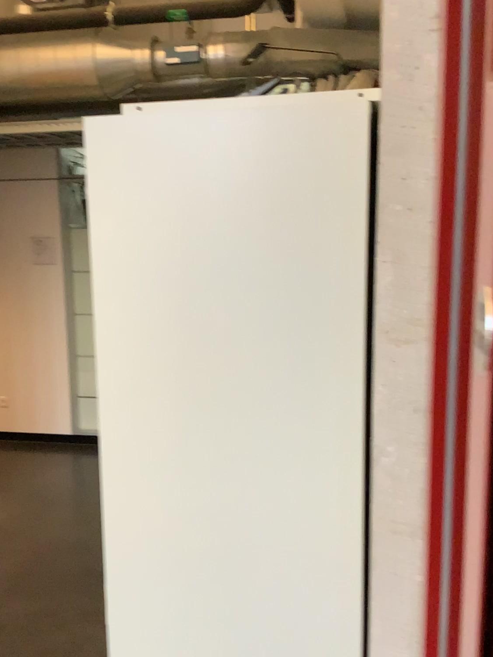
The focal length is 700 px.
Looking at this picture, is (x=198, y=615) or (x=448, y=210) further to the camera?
(x=198, y=615)

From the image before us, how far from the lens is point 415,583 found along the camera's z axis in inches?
42.8

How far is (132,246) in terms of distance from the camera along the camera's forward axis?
126 cm

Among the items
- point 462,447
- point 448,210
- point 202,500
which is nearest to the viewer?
point 462,447

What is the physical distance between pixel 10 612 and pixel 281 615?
2.29 meters

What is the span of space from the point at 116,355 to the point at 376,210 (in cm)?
54

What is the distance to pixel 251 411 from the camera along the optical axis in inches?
49.7

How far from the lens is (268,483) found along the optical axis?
127 centimetres

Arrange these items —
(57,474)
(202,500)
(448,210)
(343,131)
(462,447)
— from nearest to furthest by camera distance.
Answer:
(462,447), (448,210), (343,131), (202,500), (57,474)

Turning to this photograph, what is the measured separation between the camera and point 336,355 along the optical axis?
121 cm

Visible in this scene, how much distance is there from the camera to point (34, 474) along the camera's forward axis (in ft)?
16.1

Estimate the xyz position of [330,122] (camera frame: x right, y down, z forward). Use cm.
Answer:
(14, -34, 117)

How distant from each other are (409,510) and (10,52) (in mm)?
3911

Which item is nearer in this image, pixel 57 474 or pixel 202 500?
pixel 202 500

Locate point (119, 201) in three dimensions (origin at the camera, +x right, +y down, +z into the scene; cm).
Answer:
(-23, -23, 126)

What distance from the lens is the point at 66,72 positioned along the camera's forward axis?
13.6ft

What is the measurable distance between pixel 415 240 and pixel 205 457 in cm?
56

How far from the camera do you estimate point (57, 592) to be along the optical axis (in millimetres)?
3321

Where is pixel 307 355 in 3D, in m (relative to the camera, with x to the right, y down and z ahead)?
(0.11, 0.05, 1.23)

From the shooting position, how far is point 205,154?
1.22 metres

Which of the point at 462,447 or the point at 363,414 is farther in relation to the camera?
the point at 363,414

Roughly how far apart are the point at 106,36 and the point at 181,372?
334 centimetres

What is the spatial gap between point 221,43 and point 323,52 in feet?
2.28
